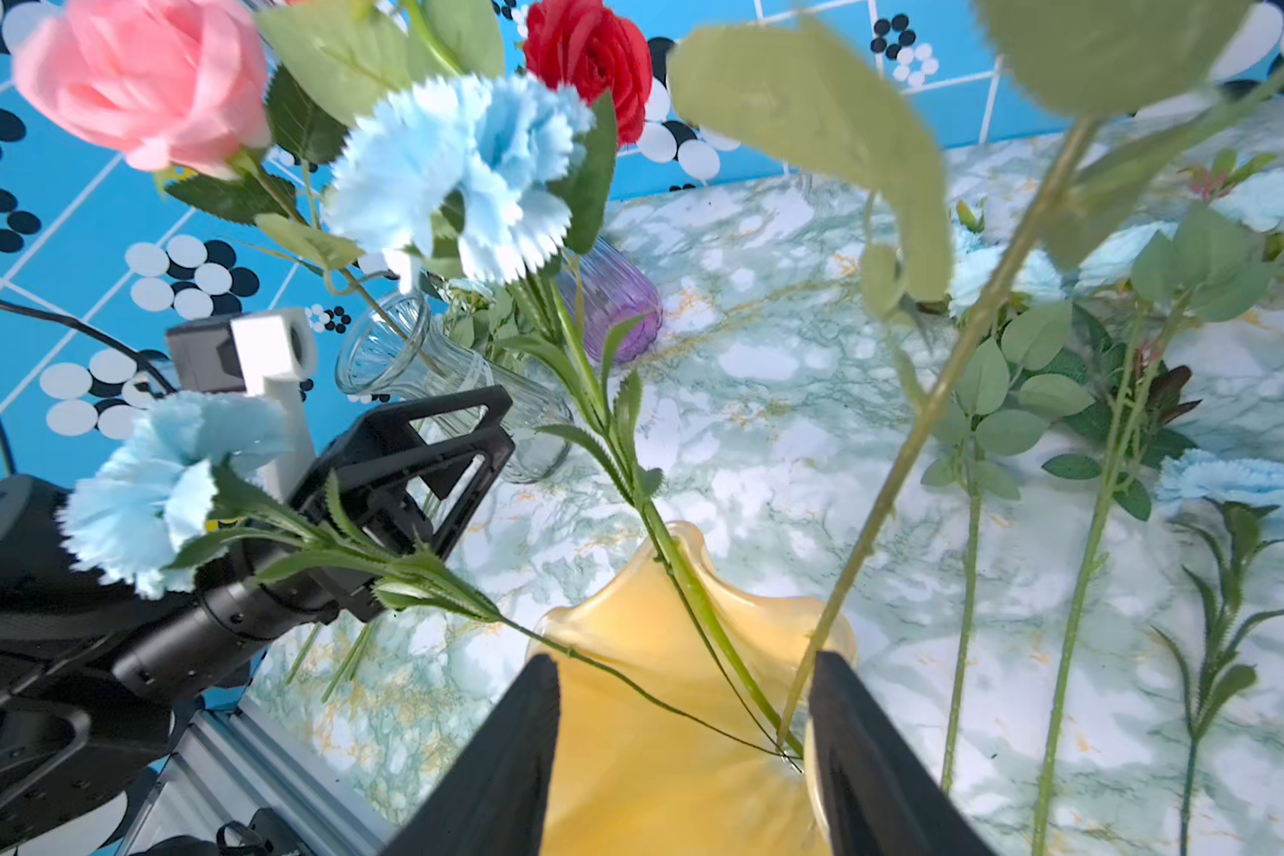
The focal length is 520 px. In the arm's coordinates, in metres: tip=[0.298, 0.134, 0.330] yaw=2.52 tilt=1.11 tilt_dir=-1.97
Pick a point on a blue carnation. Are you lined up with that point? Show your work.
Blue carnation: pixel (437, 139)
Where the gripper would land if lowered straight down: (870, 744)
Offset right in the picture ≈ -0.035 m
Offset up in the picture ≈ 0.098 m
Picture right, in the arm's axes = (cos(yaw), sin(yaw)) = (cos(2.52), sin(2.52)) = (-0.813, 0.582)
Picture up, in the arm's axes = (-sin(yaw), cos(yaw)) = (-0.582, -0.813)
Move = offset right × picture right + offset up × picture up = -0.035 × (-0.813, 0.582) + 0.098 × (-0.582, -0.813) = (-0.029, -0.100) m
Target = tip + move = (0.298, 0.134) + (-0.029, -0.100) = (0.269, 0.034) m
Length of the move = √((-0.029)² + (-0.100)²) = 0.104 m
Lined up (within 0.02 m)? 0.104 ≥ 0.02, so no
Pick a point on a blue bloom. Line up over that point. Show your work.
Blue bloom: pixel (132, 514)
Where the gripper would land if lowered straight down: (870, 744)
Offset right in the picture ≈ -0.161 m
Offset up in the picture ≈ 0.043 m
Picture right, in the arm's axes = (cos(yaw), sin(yaw)) = (cos(2.52), sin(2.52)) = (-0.813, 0.582)
Picture up, in the arm's axes = (-sin(yaw), cos(yaw)) = (-0.582, -0.813)
Move = offset right × picture right + offset up × picture up = -0.161 × (-0.813, 0.582) + 0.043 × (-0.582, -0.813) = (0.106, -0.129) m
Target = tip + move = (0.298, 0.134) + (0.106, -0.129) = (0.404, 0.005) m
Length of the move = √(0.106² + (-0.129)²) = 0.167 m
Lined up before the move (within 0.02 m)? 0.167 ≥ 0.02, so no
